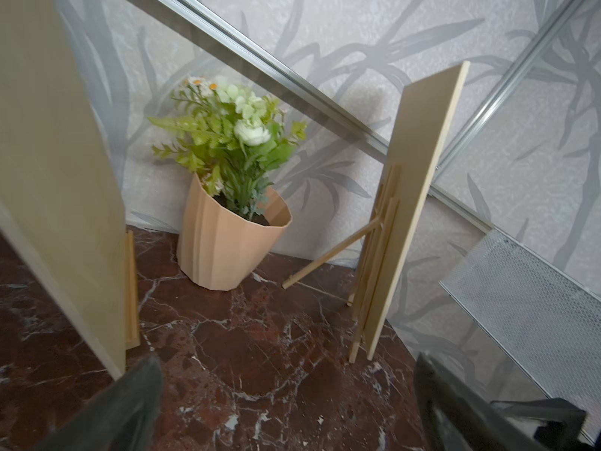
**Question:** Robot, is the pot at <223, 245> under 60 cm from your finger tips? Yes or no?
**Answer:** yes

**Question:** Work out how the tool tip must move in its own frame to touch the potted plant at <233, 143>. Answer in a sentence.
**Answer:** You'd move 7.3 cm left, 2.2 cm up and 30.4 cm forward.

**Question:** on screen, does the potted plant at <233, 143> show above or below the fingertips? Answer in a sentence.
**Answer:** The potted plant at <233, 143> appears above the fingertips in the picture.

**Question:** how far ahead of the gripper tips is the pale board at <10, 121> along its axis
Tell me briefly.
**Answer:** 10.6 cm along the approach axis.

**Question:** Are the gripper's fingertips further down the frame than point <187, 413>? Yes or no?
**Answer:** No.

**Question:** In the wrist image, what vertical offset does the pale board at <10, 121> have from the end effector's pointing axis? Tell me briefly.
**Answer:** Approximately 7.1 cm up.

